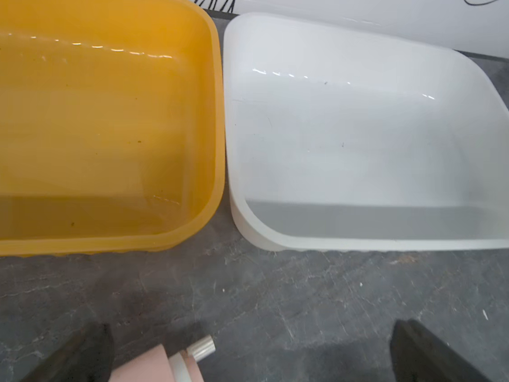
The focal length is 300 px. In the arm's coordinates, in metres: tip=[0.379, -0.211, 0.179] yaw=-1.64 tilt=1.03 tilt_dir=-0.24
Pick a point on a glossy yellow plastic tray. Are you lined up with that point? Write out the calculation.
Glossy yellow plastic tray: at (23, 92)
Where the gripper would land if lowered vertically: (193, 345)
Offset right in the image ≈ -0.182 m
Offset up in the image ≈ 0.202 m
Image right, in the arm's axes = (cos(yaw), sin(yaw)) = (cos(-1.64), sin(-1.64)) = (-0.069, -0.998)
Image up, in the arm's axes = (-sin(yaw), cos(yaw)) = (0.998, -0.069)
Move = offset right × image right + offset up × image up = -0.182 × (-0.069, -0.998) + 0.202 × (0.998, -0.069) = (0.214, 0.168) m
Goal = tip + move = (0.379, -0.211) + (0.214, 0.168) = (0.593, -0.043) m
Length of the move = √(0.214² + 0.168²) = 0.272 m
Lined up (within 0.02 m)? 0.272 ≥ 0.02, so no
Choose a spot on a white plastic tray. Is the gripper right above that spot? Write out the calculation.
White plastic tray: at (380, 154)
Where the gripper would land if lowered vertically: (193, 345)
Offset right in the image ≈ 0.217 m
Offset up in the image ≈ 0.196 m
Image right, in the arm's axes = (cos(yaw), sin(yaw)) = (cos(-1.64), sin(-1.64)) = (-0.069, -0.998)
Image up, in the arm's axes = (-sin(yaw), cos(yaw)) = (0.998, -0.069)
Move = offset right × image right + offset up × image up = 0.217 × (-0.069, -0.998) + 0.196 × (0.998, -0.069) = (0.181, -0.230) m
Goal = tip + move = (0.379, -0.211) + (0.181, -0.230) = (0.560, -0.441) m
Length of the move = √(0.181² + (-0.230)²) = 0.293 m
Lined up (within 0.02 m)? 0.293 ≥ 0.02, so no
